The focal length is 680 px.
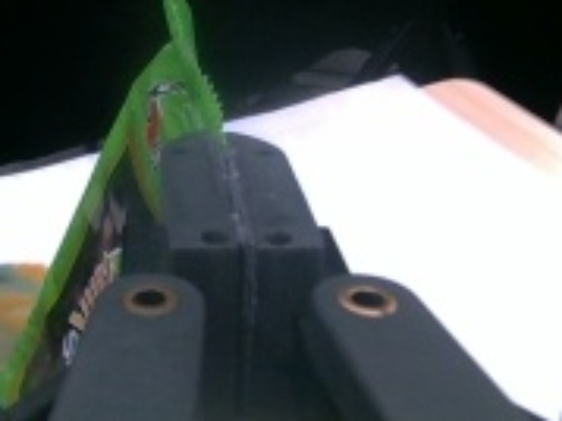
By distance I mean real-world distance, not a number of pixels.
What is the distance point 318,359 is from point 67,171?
0.469 metres

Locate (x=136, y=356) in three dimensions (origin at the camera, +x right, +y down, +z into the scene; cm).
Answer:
(-1.3, 1.3, 6.2)

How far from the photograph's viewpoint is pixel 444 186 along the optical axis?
501 millimetres

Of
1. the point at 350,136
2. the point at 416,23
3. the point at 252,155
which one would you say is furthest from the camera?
the point at 416,23

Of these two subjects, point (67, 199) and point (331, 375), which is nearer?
point (331, 375)

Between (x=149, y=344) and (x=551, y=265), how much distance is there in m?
0.415

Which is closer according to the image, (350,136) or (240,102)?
(350,136)

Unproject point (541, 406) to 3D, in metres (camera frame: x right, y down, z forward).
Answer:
(0.122, 0.093, 0.365)

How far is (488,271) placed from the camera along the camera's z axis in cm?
43.8

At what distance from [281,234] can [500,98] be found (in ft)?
1.912

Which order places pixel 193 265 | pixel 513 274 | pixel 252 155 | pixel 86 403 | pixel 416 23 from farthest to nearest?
pixel 416 23
pixel 513 274
pixel 252 155
pixel 193 265
pixel 86 403

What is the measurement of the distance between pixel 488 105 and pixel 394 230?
21.3cm

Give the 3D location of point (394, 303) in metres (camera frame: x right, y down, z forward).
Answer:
(0.011, 0.009, 0.076)

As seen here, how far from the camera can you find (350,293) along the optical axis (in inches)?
3.04

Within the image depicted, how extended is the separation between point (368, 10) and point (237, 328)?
160.0cm

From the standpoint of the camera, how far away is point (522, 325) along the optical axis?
0.406m

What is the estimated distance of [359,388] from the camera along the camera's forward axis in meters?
0.064

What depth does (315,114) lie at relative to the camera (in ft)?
1.888

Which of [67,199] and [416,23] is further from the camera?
[416,23]

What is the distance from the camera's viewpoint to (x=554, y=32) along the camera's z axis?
1.348 metres

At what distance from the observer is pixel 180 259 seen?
0.082m

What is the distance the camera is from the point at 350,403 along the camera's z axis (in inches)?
2.62

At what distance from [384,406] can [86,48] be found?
4.479 feet
